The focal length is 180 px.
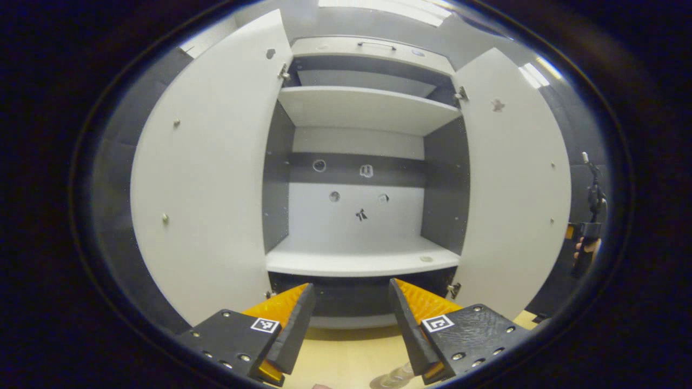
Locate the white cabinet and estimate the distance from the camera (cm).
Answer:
[359, 259], 41.0 cm

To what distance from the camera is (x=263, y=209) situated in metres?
0.359

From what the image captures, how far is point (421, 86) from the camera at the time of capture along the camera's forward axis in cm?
43.7

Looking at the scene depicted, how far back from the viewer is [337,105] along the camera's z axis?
1.322ft

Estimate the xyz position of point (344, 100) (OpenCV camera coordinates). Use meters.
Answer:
(-0.002, -0.280, 0.373)

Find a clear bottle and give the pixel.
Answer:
(392, 378)

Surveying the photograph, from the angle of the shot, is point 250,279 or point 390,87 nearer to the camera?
point 250,279

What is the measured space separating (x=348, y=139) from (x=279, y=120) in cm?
26.4

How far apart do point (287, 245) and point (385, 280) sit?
0.401 meters

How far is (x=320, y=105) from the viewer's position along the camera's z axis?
403mm

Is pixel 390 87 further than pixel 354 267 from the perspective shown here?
Yes

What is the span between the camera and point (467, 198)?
35.3cm

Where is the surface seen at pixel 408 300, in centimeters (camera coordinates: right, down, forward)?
(4.7, 8.6, 10.0)

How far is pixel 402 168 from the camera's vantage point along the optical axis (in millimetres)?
590

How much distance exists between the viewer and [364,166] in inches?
22.96

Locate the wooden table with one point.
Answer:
(346, 356)

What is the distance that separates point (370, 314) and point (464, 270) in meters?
0.296

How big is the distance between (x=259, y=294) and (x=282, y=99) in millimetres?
525

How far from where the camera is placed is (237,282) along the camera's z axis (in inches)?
8.34

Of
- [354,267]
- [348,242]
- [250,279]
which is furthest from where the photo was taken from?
[348,242]
